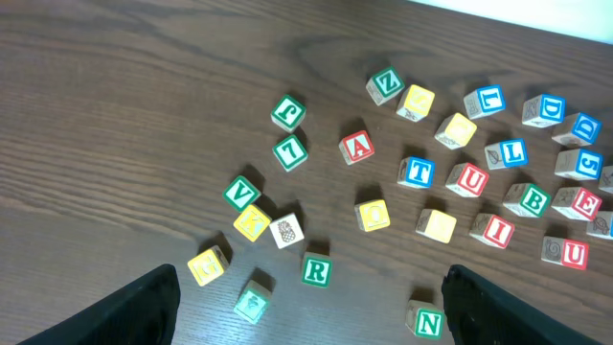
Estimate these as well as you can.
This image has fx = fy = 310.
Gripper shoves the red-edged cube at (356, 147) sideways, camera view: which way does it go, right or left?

right

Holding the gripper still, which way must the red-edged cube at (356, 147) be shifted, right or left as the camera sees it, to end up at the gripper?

left

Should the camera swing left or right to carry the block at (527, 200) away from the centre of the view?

left

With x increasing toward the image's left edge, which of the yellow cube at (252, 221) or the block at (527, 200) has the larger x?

the yellow cube

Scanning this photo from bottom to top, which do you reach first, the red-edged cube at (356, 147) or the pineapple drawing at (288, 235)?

the pineapple drawing

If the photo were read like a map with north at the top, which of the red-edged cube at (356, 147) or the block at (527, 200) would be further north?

the red-edged cube

